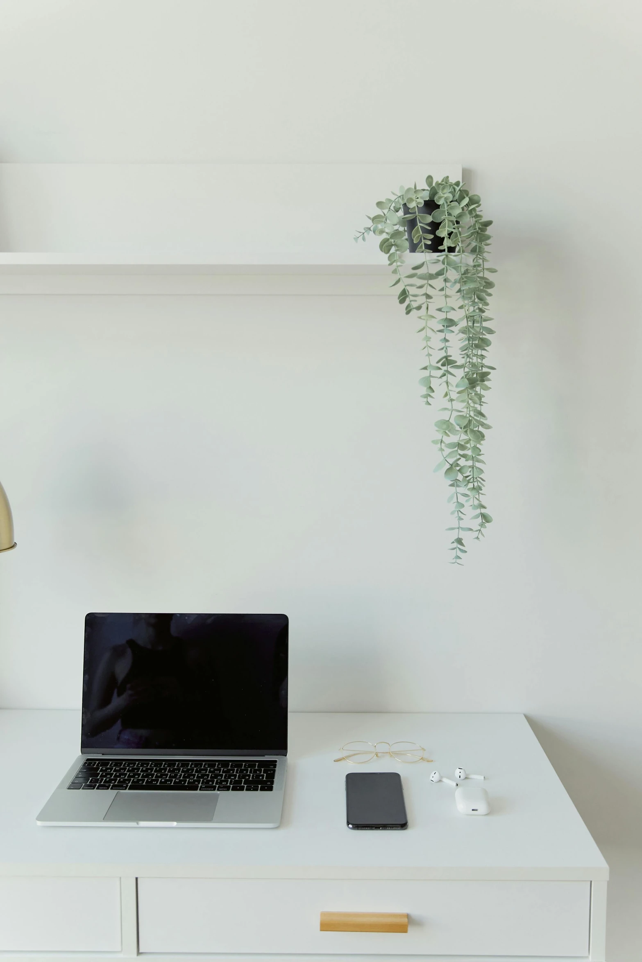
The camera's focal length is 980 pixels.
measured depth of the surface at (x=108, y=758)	1.39m
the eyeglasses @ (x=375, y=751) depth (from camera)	1.42m
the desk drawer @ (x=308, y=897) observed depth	1.18m
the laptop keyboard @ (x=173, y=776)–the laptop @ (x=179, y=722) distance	0.09m
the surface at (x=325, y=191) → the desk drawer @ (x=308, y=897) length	0.98m
